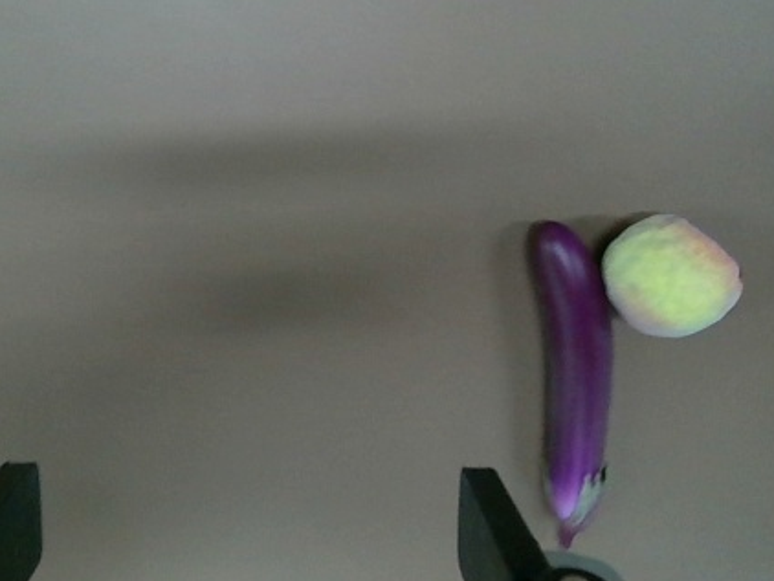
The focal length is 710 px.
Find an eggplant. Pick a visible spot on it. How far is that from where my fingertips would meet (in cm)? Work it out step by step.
Where the fingertips would meet: at (252, 480), depth ≈ 16.4 cm
Eggplant: at (567, 275), depth ≈ 43.9 cm
Ahead = object depth − fingertip depth = 43.9 − 16.4 = 27.5 cm
Right of the fingertips ≈ 17.8 cm
Down from the fingertips ≈ -2.2 cm
Straight-line distance = √(ahead² + right² + down²) = √(27.5² + 17.8² + (-2.2)²) = 32.8 cm
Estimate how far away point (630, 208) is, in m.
0.470
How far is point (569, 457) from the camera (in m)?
0.482
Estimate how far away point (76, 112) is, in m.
0.422
